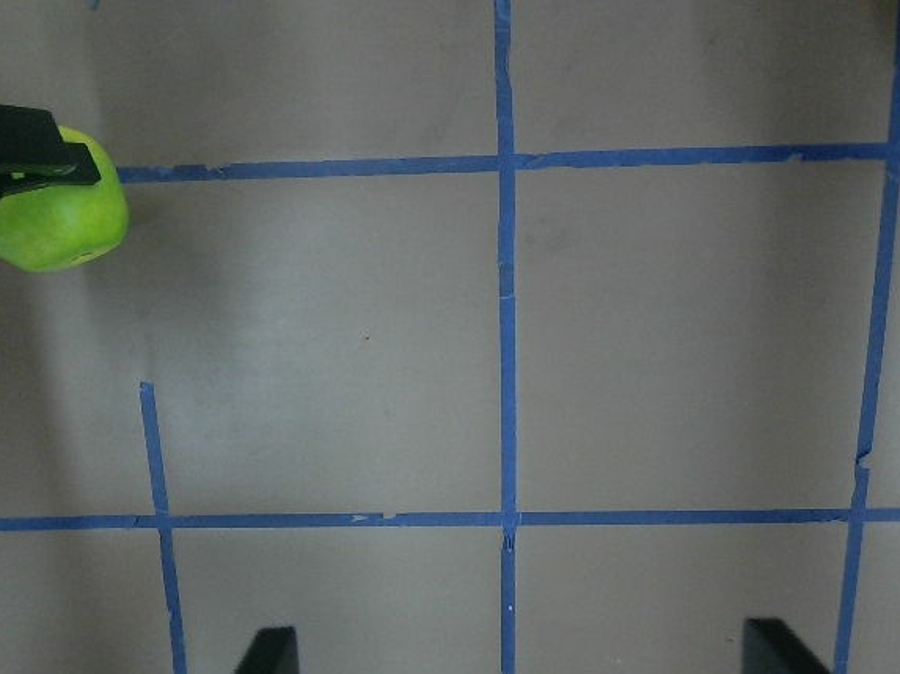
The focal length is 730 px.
* **fingertip-to-apple at (55, 227) lateral offset:** 23.5 cm left
* **Hand cam up/down from the gripper axis for the apple at (55, 227):** up
* **fingertips to the apple at (55, 227) along approach axis:** 25.2 cm
